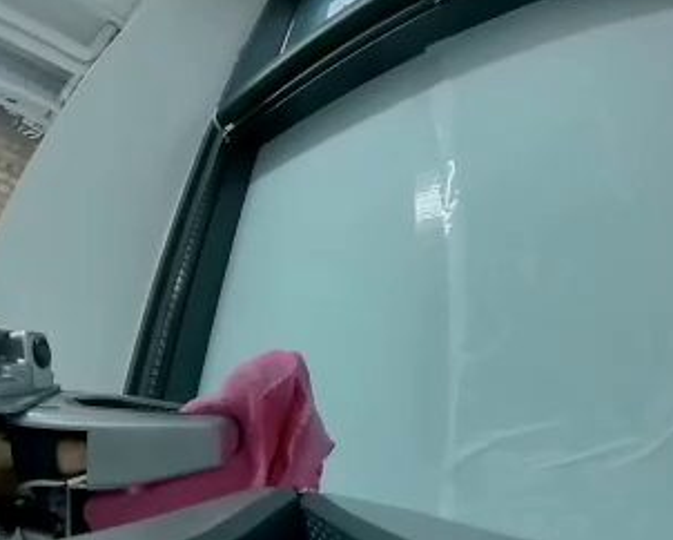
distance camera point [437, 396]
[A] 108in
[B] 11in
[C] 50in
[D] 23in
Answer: [B]
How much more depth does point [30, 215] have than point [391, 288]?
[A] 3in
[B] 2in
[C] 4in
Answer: [B]
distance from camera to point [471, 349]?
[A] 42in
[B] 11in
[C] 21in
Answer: [B]
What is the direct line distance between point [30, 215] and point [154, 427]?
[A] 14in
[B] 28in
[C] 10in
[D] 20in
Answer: [D]
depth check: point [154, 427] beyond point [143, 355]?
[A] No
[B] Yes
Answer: [A]
